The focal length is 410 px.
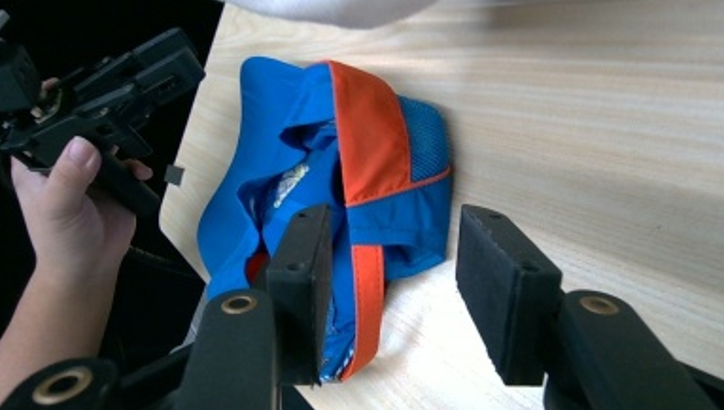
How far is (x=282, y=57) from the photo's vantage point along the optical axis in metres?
0.352

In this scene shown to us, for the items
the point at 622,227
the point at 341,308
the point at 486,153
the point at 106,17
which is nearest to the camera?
the point at 622,227

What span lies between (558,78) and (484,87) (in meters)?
0.036

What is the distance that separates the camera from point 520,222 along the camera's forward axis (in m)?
0.181

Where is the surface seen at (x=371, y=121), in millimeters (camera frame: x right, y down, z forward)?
(5, -41, 205)

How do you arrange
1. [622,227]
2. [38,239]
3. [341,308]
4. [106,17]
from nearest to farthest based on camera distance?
1. [622,227]
2. [341,308]
3. [38,239]
4. [106,17]

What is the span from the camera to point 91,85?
0.976 feet

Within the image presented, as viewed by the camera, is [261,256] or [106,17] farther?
[106,17]

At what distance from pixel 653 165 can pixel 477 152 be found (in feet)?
0.241

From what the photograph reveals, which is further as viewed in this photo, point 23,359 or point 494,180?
point 23,359

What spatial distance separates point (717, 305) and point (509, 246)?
0.338 feet

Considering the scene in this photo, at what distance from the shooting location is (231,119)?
39.7cm

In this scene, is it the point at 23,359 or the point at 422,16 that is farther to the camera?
the point at 23,359

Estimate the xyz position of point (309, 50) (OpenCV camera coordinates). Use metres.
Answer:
(-0.042, -0.122, 0.324)

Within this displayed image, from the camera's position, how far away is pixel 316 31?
0.322 metres

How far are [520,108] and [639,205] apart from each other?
0.067 m

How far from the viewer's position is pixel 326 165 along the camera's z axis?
0.229 m

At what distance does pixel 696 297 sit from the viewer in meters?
0.135

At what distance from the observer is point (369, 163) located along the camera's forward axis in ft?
0.668

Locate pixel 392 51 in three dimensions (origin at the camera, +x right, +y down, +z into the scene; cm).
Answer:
(1.9, -9.5, 25.7)

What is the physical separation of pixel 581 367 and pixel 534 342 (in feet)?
0.051

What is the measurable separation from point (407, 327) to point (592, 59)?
0.492 ft

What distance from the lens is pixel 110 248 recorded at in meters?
0.332
